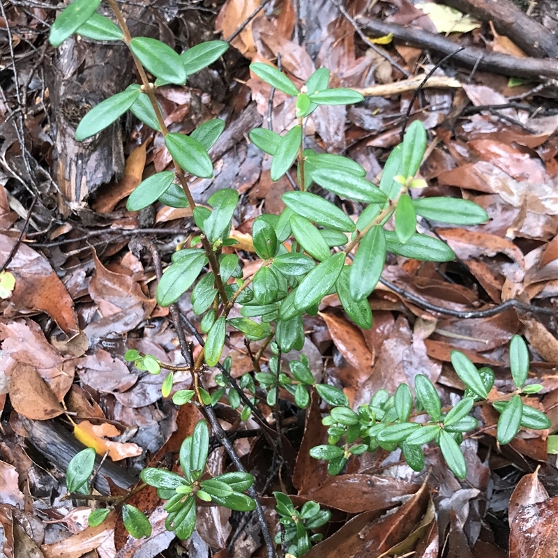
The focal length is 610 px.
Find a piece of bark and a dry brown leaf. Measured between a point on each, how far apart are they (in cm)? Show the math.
Piece of bark: at (68, 448), depth ≈ 45.5 cm
Dry brown leaf: at (102, 442), depth ≈ 46.5 cm
Offset across the image ≈ 2.3 cm
Depth offset = 46.5 - 45.5 = 1.0 cm
Distance = √(offset across the image² + depth offset²) = √(2.3² + 1.0²) = 2.5 cm
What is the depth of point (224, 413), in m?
0.461
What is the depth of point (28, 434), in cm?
46.5
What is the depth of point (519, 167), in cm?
53.4
